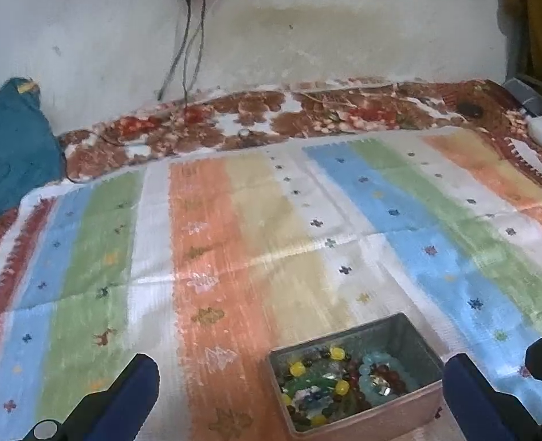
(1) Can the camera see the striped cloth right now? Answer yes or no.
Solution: Yes
